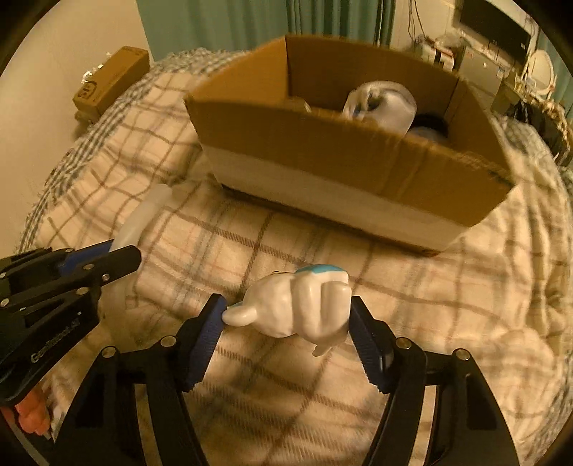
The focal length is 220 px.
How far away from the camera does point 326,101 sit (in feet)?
0.837

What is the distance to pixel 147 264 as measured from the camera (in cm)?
17.9

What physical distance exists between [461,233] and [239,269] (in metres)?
0.180

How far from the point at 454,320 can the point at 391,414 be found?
143mm

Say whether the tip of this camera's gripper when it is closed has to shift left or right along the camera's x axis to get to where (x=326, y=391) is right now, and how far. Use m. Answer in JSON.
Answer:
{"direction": "right", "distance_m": 0.027}

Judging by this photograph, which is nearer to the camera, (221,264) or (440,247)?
(440,247)

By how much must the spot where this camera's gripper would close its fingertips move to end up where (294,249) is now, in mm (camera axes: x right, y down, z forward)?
(7, -29, 58)

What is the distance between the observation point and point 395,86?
132 mm

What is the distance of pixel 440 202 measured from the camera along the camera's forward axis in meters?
0.108

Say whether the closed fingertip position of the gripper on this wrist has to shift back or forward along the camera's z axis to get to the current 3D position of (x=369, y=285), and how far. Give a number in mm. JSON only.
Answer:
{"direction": "forward", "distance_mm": 41}

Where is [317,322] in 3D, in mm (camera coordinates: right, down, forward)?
(15, 40, 101)

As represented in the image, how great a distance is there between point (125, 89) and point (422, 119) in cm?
59.2

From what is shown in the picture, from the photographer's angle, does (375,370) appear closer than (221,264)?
Yes

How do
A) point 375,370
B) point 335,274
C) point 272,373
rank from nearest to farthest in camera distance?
point 375,370 < point 335,274 < point 272,373

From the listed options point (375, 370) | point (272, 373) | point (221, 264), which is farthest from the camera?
point (221, 264)

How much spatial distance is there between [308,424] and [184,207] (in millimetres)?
218

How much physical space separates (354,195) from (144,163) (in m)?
0.275

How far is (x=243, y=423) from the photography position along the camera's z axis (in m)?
0.106

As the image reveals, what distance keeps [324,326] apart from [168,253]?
15.7 cm

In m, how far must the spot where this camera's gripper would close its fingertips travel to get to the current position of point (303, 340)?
0.044

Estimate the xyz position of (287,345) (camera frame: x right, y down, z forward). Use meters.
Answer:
(0.001, 0.077, 0.150)

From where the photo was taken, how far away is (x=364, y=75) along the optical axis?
0.200 metres

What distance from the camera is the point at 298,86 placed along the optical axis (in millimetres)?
247

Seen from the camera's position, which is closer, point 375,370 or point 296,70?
point 375,370

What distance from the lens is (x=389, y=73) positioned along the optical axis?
18.3 centimetres

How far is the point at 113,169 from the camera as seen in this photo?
24.5cm

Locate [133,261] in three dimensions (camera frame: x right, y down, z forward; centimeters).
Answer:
(-12.3, 1.7, 14.7)
